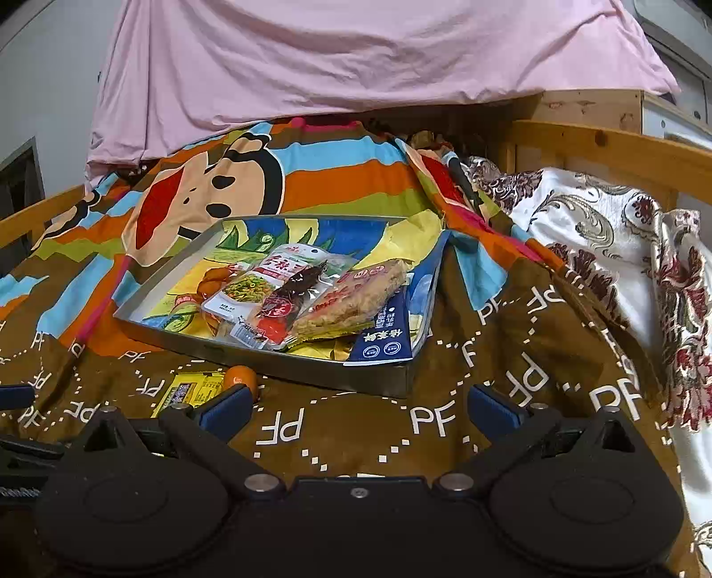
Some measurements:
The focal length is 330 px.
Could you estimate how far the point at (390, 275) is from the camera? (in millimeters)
279 mm
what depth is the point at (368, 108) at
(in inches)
23.3 in
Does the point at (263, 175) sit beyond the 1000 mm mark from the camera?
Nope
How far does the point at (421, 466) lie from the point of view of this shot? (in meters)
0.162 m
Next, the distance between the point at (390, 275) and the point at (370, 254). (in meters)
0.129 m
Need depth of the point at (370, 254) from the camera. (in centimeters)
40.1 cm
